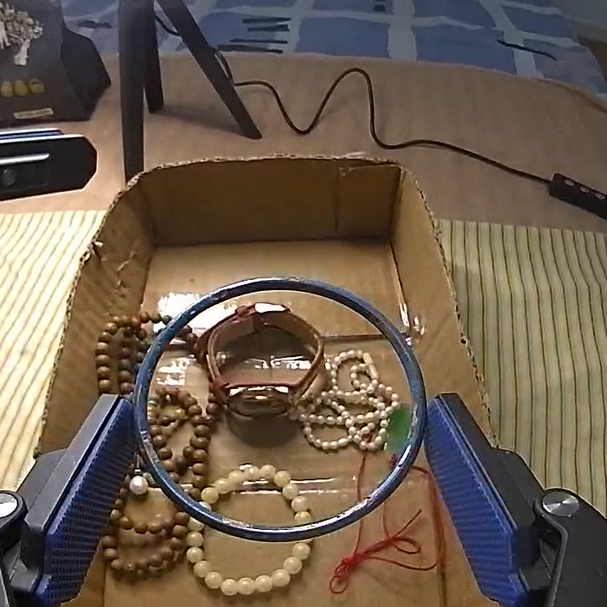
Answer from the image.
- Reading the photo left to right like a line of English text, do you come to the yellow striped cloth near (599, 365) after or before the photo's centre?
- After.
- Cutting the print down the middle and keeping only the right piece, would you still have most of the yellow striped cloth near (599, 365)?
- Yes.
